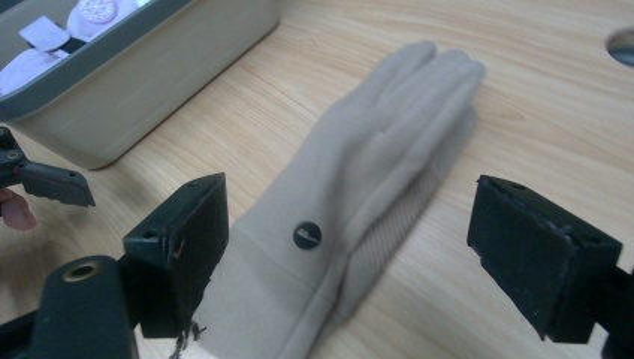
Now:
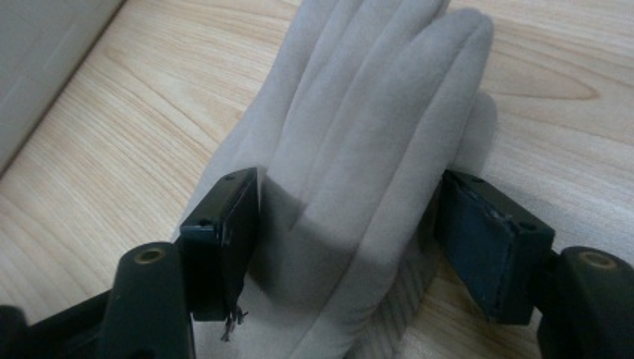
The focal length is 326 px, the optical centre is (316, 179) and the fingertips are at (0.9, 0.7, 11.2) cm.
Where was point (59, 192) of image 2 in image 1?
[204, 136]
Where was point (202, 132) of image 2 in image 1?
[310, 113]
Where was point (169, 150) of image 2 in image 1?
[287, 120]
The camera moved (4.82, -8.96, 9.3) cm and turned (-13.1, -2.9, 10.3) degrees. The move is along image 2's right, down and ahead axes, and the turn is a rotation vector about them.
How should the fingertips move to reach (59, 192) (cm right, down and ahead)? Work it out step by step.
Same point in image 1: (204, 136)
Lens distortion: small
Corrected for the turn = (204, 136) rotated by (13.1, 2.9, -10.3) degrees = (204, 79)
Shift in x = 204 - 59 = 145 px
Pixels from centre = 204 - 316 = -112 px
Depth = (focal length * move right - pixels from centre * move ahead) / shift = (326 * 4.82 - (-112) * 9.3) / 145 = (1571.32 - (-1041.6)) / 145 = 2612.92 / 145 = 18.0 cm
Right of the camera: about -14.4 cm
Down from the camera: about 0.7 cm
From the fingertips = (right, down, depth) - fingertips = (-14.4, 0.7, 18.0) - (0.9, 0.7, 11.2) = (-15.3, 0.0, 6.8) cm
Is that point where the fingertips would close? no
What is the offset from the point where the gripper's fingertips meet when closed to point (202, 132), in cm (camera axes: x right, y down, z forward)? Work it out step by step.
Same point in image 1: (310, 113)
Lens distortion: small
Corrected for the turn = (310, 113) rotated by (13.1, 2.9, -10.3) degrees = (307, 31)
Shift in x = 307 - 202 = 105 px
Pixels from centre = 307 - 316 = -9 px
Depth = (focal length * move right - pixels from centre * move ahead) / shift = (326 * 4.82 - (-9) * 9.3) / 105 = (1571.32 - (-83.7)) / 105 = 1655.02 / 105 = 15.8 cm
Right of the camera = (x - centre x) * depth / focal length = (202 - 316) * 15.8 / 326 = -5.5 cm
Down from the camera = (y - centre y) * depth / focal length = (132 - 179) * 15.8 / 326 = -2.3 cm
From the fingertips = (right, down, depth) - fingertips = (-5.5, -2.3, 15.8) - (0.9, 0.7, 11.2) = (-6.4, -3.0, 4.6) cm
Is that point where the fingertips would close? no
